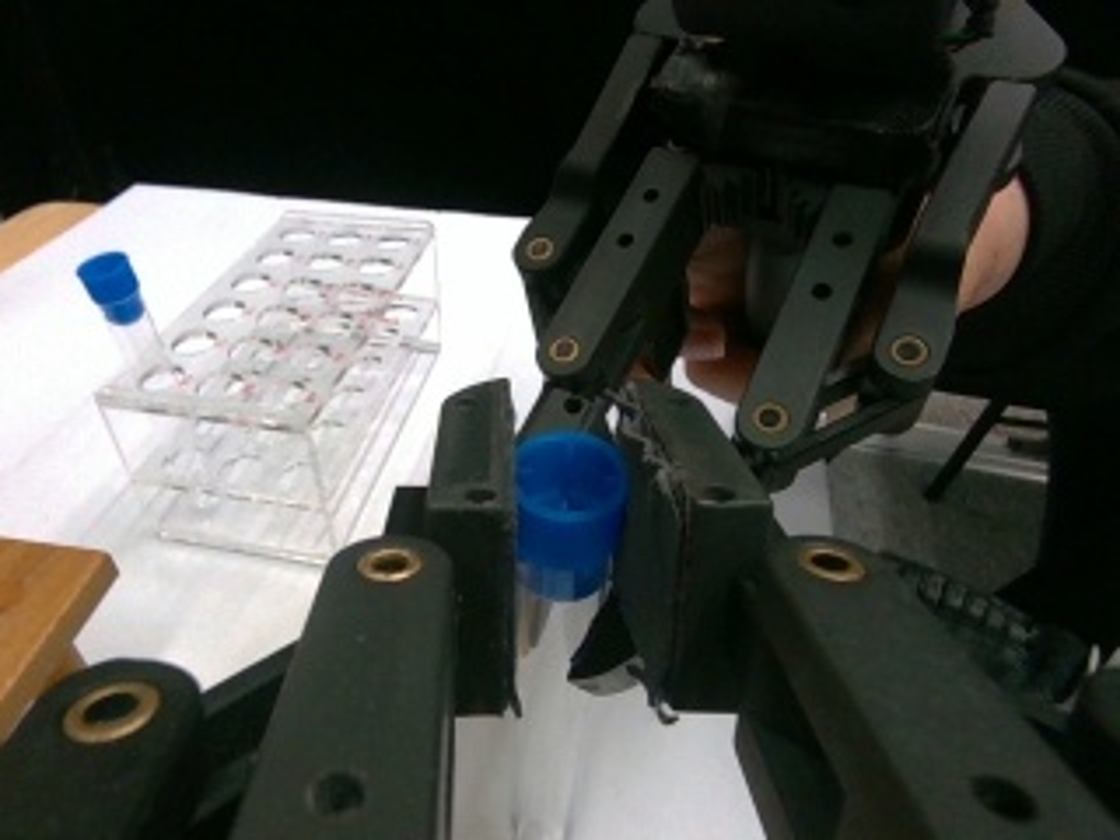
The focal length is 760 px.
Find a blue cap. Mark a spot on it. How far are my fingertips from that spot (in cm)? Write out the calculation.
Where the fingertips would meet: at (558, 471), depth ≈ 11.4 cm
Blue cap: at (568, 463), depth ≈ 9.0 cm
Forward = object depth - fingertip depth = 9.0 - 11.4 = -2.4 cm
Right of the fingertips ≈ -0.1 cm
Down from the fingertips ≈ -0.2 cm
Distance = sqrt(forward^2 + right^2 + down^2) = sqrt((-2.4)^2 + (-0.1)^2 + (-0.2)^2) = 2.4 cm
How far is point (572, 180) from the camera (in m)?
0.138
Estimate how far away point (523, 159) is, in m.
0.961
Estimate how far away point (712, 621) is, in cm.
7.5
